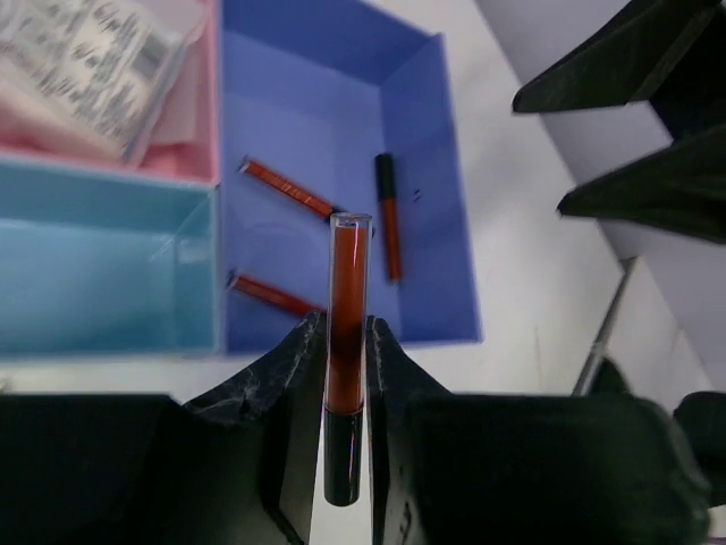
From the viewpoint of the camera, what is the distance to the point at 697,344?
2.096 feet

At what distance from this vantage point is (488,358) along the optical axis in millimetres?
394

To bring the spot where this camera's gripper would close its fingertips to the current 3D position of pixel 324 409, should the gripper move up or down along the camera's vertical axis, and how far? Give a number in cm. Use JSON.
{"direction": "down", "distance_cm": 2.7}

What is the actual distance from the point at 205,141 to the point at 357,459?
156mm

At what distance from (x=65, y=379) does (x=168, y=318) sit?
0.178 feet

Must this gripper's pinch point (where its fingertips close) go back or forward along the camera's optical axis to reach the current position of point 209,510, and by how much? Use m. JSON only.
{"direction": "back", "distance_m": 0.102}

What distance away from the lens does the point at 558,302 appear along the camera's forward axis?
477mm

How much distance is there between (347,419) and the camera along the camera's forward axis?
0.144 meters

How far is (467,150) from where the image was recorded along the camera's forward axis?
1.434 feet

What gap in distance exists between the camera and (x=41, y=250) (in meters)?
0.213

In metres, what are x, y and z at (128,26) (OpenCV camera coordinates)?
(-0.095, -0.101, 0.179)

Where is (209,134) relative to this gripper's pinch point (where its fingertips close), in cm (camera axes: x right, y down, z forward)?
(-6.5, -8.2, 5.5)

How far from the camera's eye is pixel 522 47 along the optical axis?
1.751ft

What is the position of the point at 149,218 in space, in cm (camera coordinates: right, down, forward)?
(-10.8, -2.9, 22.3)

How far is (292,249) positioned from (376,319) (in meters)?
0.164

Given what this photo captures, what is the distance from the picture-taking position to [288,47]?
318 mm

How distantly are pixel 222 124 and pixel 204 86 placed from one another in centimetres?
7.2

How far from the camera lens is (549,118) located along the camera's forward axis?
551mm

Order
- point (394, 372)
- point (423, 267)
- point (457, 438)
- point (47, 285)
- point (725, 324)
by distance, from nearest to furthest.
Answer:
point (457, 438) < point (394, 372) < point (47, 285) < point (423, 267) < point (725, 324)

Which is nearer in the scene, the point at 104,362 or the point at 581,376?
the point at 104,362

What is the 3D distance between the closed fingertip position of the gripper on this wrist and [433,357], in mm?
221

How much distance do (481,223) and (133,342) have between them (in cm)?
31.6

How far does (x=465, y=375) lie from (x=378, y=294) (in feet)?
0.366

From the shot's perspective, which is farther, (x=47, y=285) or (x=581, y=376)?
(x=581, y=376)

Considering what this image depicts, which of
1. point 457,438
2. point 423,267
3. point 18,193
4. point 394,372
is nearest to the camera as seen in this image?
point 457,438

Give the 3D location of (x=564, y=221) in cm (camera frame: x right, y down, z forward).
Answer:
(23.6, -6.4, 52.0)

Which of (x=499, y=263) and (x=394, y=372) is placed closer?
(x=394, y=372)
